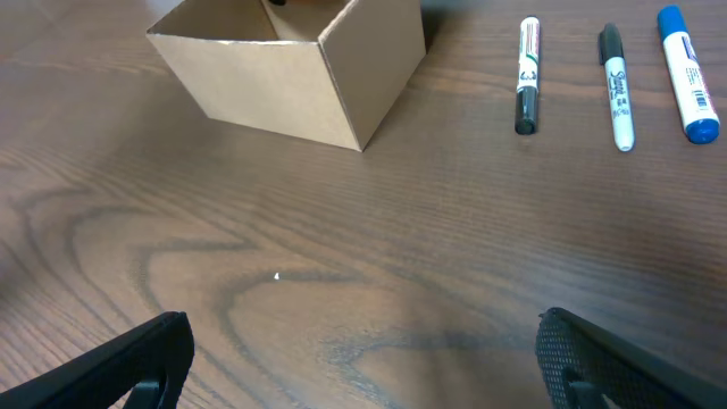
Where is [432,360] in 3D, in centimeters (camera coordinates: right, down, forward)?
(3.8, 8.3, 19.3)

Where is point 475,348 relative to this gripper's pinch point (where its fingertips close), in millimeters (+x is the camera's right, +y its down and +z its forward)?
(60, 41, 96)

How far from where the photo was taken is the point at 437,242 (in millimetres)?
233

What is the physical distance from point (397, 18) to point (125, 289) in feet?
0.973

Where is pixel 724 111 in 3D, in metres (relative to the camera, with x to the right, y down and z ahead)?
(0.233, -0.058, 0.234)

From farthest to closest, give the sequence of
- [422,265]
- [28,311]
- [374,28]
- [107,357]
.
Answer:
[28,311] > [374,28] > [422,265] > [107,357]

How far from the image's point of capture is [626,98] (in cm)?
24.6

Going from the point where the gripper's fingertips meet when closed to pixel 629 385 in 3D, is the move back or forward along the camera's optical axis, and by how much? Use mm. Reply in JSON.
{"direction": "back", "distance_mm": 31}

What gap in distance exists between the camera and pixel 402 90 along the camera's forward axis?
332mm

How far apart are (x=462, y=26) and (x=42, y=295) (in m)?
0.447

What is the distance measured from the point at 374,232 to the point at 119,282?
20.4 cm

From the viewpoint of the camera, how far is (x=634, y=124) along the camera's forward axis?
246mm

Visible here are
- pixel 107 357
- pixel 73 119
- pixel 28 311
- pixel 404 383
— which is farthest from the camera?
pixel 73 119

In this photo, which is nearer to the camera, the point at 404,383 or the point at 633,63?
the point at 404,383

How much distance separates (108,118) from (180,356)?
1.535ft

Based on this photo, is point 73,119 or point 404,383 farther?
point 73,119

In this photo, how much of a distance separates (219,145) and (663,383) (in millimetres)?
359

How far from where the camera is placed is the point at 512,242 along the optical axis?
0.219 m

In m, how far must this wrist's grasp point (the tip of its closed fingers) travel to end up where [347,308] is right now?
0.132

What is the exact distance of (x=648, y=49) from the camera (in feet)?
0.929

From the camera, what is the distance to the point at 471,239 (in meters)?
0.228

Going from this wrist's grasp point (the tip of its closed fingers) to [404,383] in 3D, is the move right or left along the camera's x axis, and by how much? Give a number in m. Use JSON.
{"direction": "right", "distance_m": 0.023}

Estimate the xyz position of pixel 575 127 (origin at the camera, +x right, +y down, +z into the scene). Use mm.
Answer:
(151, -53, 257)

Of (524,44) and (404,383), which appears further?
(524,44)

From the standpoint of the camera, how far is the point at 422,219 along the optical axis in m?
0.246

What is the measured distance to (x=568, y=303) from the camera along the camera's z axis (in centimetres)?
19.1

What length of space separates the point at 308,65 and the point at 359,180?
0.090 m
